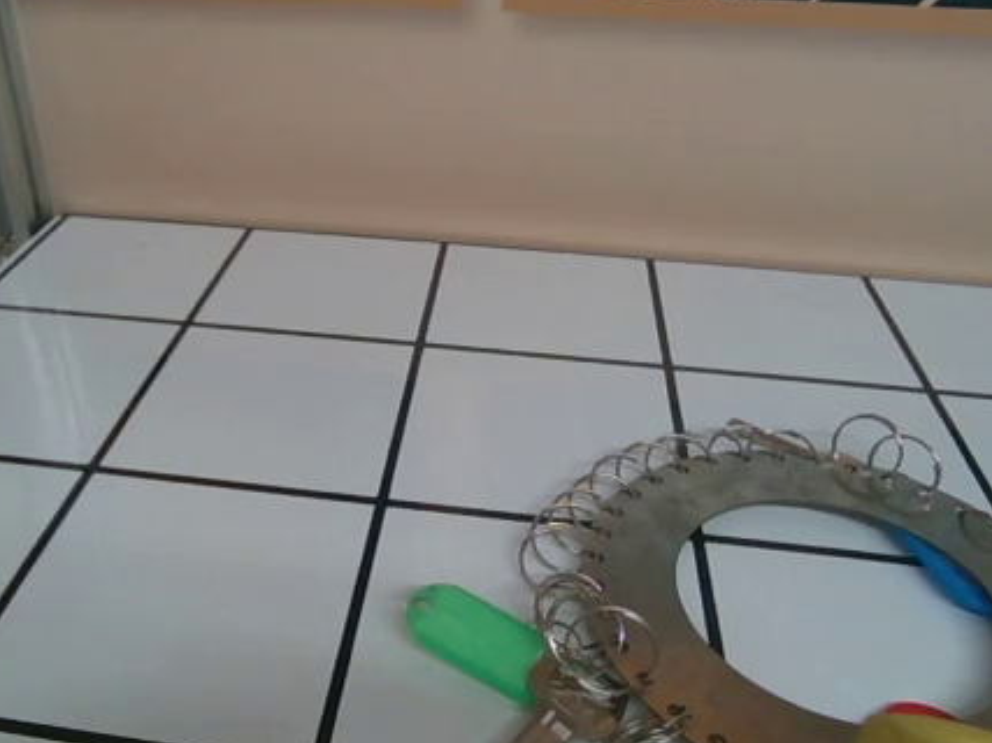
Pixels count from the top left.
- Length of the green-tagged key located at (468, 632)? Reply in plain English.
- About 3.8 cm.
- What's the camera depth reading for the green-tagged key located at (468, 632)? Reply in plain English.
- Depth: 24.6 cm.
